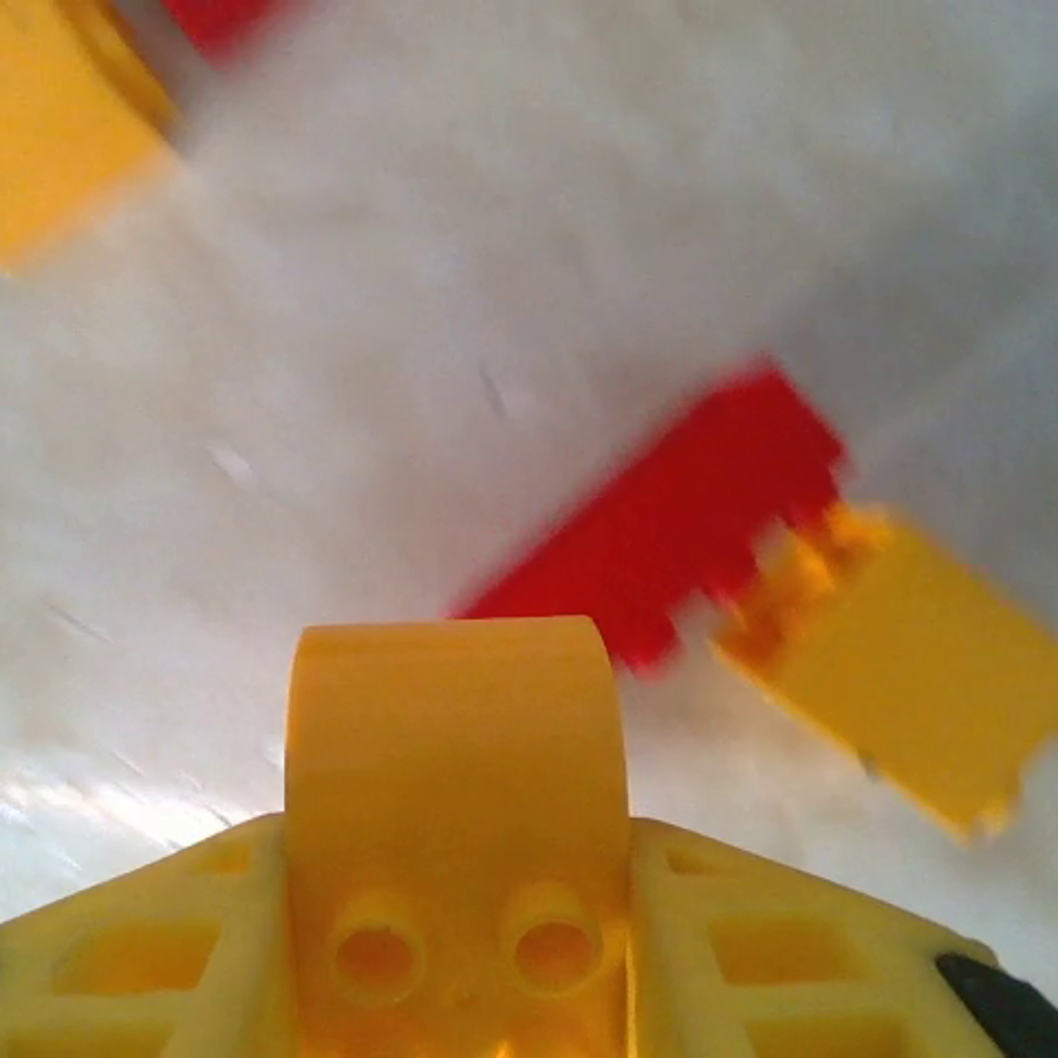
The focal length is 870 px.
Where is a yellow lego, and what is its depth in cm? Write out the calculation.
Position in the image: (867, 629)
Edges: (776, 560), (1032, 757)
Size in pixels = √((1032 − 776)² + (757 − 560)²) = 323 px
True size ≈ 4.5 cm
Depth = focal length × true size / size in pixels = 870 × 4.5 / 323 = 12.1 cm
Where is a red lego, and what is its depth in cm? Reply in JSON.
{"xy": [748, 461], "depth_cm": 12.3}
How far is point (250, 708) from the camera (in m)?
0.161
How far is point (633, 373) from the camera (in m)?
0.153
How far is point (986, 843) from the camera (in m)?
0.156
